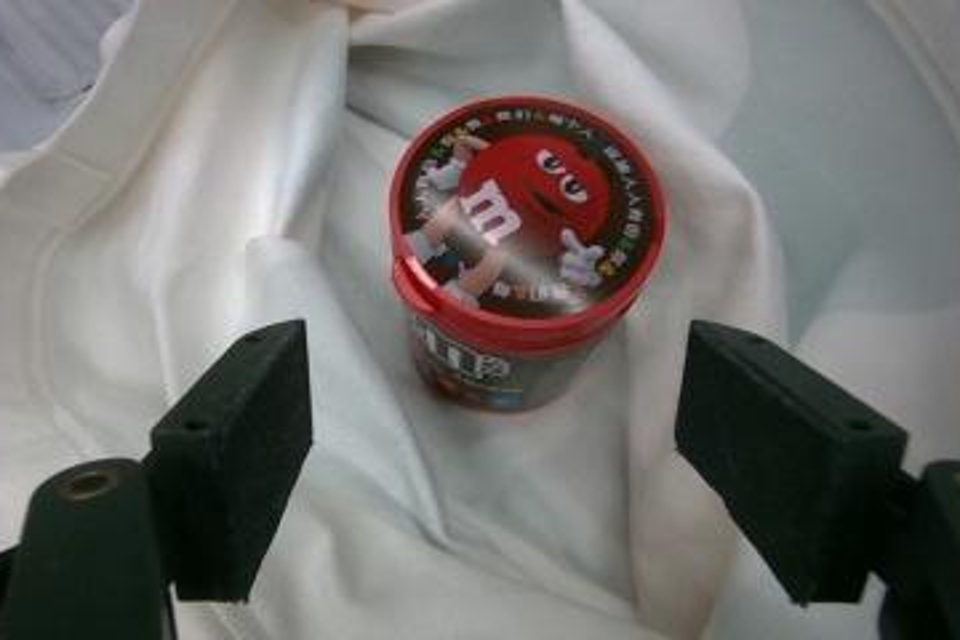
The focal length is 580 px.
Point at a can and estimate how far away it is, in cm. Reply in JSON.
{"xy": [524, 193], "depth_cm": 13.2}
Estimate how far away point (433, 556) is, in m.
0.14
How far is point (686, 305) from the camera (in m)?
0.16
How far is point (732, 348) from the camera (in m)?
0.08
